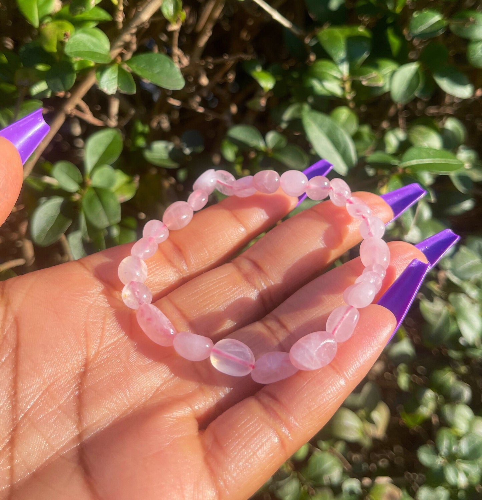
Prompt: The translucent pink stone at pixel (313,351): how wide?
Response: Probably around 0.9 cm.

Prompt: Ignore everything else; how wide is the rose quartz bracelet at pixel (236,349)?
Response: I'd put it at 7.3 cm.

